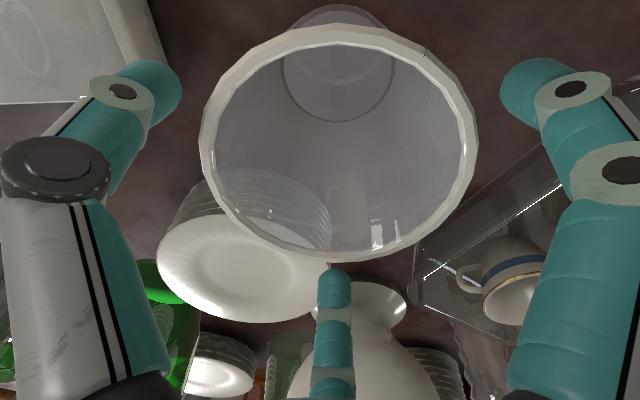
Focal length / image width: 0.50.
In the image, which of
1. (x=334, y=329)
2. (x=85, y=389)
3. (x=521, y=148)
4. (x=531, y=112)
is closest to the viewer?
(x=85, y=389)

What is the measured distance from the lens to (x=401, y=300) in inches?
14.90

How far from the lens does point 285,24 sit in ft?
0.694

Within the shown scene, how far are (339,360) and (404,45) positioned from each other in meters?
0.121

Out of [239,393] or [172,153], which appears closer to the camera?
[172,153]

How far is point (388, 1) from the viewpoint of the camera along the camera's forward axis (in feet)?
0.658

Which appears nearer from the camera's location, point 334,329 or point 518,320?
point 334,329

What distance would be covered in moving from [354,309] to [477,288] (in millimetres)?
129

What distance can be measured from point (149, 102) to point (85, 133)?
2.4 cm

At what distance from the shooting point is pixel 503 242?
0.308m

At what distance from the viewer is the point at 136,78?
0.097 m

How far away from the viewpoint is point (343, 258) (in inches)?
6.43

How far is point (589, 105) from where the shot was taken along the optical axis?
78 millimetres

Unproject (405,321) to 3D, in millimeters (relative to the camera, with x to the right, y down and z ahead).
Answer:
(113, 160, 432)

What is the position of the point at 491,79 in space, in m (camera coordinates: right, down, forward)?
(0.119, -0.084, 0.228)

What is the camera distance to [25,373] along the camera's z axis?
46 mm

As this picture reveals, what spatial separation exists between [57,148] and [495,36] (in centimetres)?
23.9

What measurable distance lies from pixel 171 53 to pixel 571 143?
23.7 centimetres

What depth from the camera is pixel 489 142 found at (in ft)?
0.850

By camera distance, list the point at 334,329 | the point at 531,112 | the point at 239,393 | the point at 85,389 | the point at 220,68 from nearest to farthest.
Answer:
1. the point at 85,389
2. the point at 531,112
3. the point at 334,329
4. the point at 220,68
5. the point at 239,393

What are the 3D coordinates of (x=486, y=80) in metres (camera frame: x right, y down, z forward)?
(0.116, -0.083, 0.228)

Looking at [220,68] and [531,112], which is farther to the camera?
[220,68]

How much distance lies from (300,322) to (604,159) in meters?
0.427
